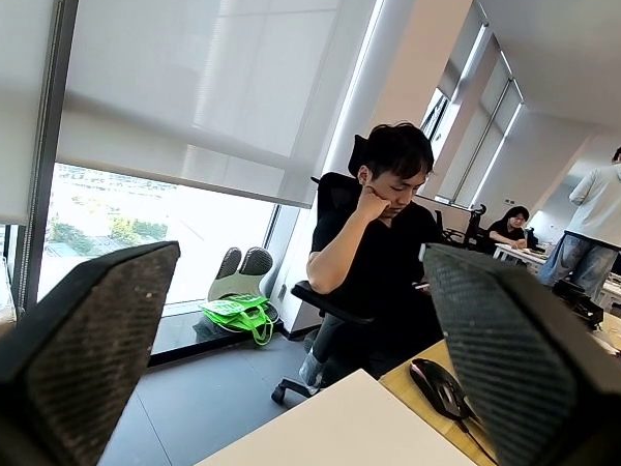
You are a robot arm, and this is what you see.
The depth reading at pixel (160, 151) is 107.8 centimetres.
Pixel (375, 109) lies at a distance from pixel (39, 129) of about 118.7 centimetres.
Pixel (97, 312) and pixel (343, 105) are 164.1 centimetres apart.
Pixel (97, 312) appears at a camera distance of 5.9 centimetres.
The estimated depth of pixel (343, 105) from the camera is 155.7 centimetres.
